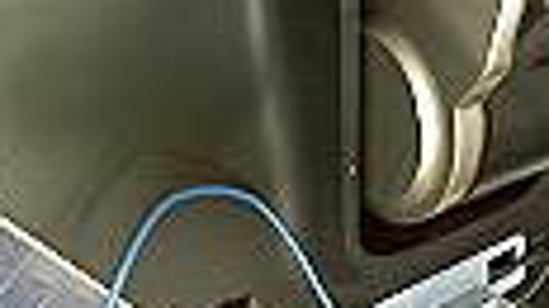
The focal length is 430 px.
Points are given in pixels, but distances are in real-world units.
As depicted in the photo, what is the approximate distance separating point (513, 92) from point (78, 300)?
1.827ft

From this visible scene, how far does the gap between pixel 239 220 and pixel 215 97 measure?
0.074 metres

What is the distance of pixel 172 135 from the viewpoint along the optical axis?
0.230m

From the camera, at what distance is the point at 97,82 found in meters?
0.210

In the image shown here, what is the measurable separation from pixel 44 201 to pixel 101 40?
0.267 feet

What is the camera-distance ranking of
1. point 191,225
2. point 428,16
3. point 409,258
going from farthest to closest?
point 409,258, point 191,225, point 428,16

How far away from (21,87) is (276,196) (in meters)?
0.144

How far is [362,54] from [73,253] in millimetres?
179

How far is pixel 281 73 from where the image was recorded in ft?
0.793

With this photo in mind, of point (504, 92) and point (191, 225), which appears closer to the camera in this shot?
point (504, 92)

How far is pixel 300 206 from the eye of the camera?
26.5 centimetres

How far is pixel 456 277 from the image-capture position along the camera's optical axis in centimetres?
35.1

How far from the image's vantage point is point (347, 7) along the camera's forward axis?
208 millimetres

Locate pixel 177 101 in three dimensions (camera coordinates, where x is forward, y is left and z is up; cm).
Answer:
(22.8, 5.1, 2.7)

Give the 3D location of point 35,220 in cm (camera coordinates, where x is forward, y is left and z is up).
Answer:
(20.9, 11.3, -3.2)

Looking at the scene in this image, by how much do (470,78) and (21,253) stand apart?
523mm

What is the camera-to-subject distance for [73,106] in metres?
0.208

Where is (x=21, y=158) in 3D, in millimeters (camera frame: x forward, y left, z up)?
(202, 116, -2)

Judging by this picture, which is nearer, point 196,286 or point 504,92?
point 504,92

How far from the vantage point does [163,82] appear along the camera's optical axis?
223 mm

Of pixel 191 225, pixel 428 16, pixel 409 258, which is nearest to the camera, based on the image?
pixel 428 16

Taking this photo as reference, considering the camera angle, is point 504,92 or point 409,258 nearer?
point 504,92

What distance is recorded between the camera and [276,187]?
0.261m
